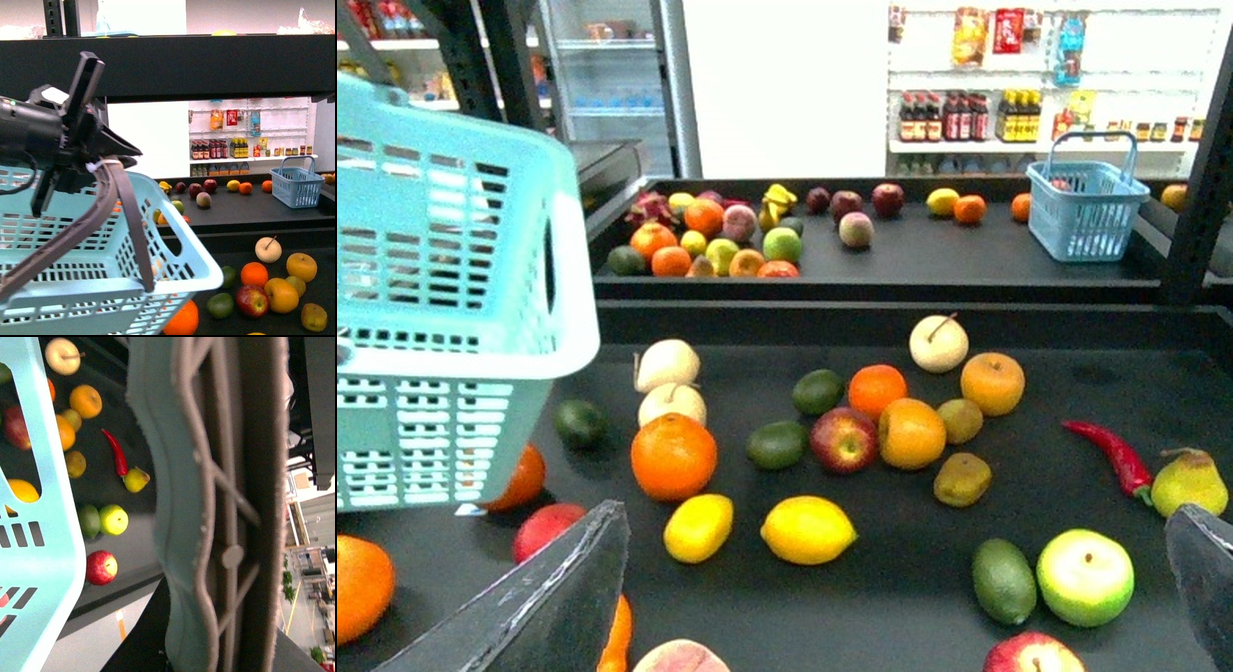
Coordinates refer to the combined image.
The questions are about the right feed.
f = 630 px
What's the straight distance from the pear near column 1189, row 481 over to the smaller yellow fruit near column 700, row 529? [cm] around 51.2 cm
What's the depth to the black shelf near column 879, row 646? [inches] around 22.1 in
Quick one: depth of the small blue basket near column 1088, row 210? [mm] around 1311 mm
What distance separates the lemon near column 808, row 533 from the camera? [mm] around 621 mm
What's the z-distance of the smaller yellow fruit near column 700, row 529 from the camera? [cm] around 63.1 cm
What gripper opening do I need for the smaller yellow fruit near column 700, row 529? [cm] around 8.0 cm
